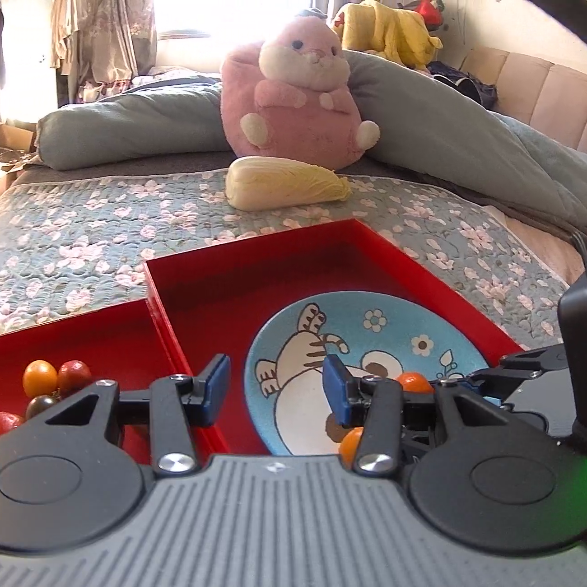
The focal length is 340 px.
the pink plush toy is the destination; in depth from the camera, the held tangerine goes farther
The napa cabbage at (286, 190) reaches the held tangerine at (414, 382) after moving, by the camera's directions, 84 mm right, 208 mm down and 271 mm back.
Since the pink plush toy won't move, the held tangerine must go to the left in the image to meet it.
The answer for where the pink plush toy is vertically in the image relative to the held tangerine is up.
